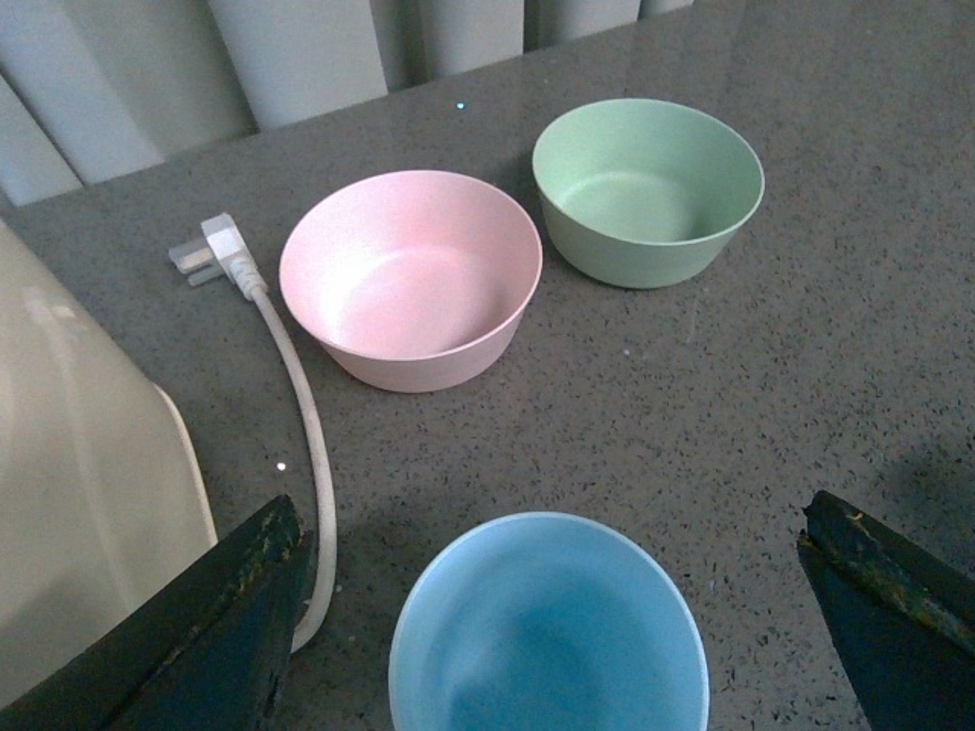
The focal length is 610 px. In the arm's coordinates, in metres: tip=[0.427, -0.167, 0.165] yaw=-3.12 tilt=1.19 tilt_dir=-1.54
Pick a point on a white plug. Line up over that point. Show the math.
White plug: pixel (214, 250)
Where the gripper would land: (508, 683)
Gap right in the image: about -0.151 m
Gap up in the image: about 0.195 m
Image right, in the arm's axes = (cos(yaw), sin(yaw)) = (cos(-3.12), sin(-3.12)) = (-1.000, -0.022)
Image up, in the arm's axes = (-sin(yaw), cos(yaw)) = (0.022, -1.000)
Move = gap right * image right + gap up * image up = -0.151 * (-1.000, -0.022) + 0.195 * (0.022, -1.000) = (0.155, -0.192) m
Target = tip + move = (0.427, -0.167) + (0.155, -0.192) = (0.582, -0.359) m
Length of the move = sqrt(0.155^2 + (-0.192)^2) = 0.247 m
Lined up before moving (within 0.02 m)? 0.247 >= 0.02, so no
